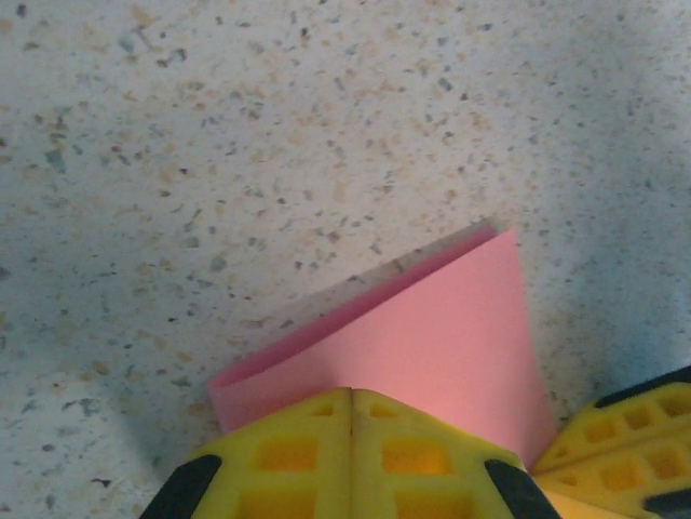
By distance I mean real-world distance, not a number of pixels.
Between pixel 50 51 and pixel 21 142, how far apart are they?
0.018 m

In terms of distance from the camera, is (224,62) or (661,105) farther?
(661,105)

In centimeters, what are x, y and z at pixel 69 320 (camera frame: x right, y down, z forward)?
(-5.3, 1.2, 7.9)

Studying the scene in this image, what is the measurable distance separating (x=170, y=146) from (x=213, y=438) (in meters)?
0.063

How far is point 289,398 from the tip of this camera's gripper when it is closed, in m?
0.015

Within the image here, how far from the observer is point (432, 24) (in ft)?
0.400

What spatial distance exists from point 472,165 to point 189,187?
83 millimetres

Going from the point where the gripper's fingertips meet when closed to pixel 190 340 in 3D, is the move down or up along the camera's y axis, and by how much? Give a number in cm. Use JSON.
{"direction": "up", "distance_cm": 1.7}

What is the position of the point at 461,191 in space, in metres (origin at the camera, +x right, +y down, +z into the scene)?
(0.035, -0.020, 0.126)

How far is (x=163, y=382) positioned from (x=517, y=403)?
10.8 centimetres

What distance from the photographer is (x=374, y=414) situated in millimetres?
81

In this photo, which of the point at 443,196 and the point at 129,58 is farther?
the point at 443,196

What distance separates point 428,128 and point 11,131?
0.317 feet

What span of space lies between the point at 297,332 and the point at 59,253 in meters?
0.051

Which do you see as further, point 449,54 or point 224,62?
point 449,54

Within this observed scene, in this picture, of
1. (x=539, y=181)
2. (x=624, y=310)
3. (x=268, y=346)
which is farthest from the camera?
(x=624, y=310)

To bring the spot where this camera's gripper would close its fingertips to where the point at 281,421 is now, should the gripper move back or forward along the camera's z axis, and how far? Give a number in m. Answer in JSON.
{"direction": "back", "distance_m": 0.018}

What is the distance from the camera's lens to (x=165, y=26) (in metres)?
0.088

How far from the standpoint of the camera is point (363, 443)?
0.068 metres

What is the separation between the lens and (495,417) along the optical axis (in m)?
0.131

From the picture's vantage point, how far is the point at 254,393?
0.094m

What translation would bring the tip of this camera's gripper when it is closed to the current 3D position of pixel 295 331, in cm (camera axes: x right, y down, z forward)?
(-1.3, -1.7, 0.7)

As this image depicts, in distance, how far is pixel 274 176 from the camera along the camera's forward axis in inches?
3.89

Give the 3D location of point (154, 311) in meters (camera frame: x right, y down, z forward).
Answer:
(-0.039, 0.011, 0.086)

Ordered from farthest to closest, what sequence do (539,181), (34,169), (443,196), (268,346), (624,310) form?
(624,310), (539,181), (443,196), (268,346), (34,169)

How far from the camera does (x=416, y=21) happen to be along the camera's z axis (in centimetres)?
11.9

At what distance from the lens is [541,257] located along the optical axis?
0.142 metres
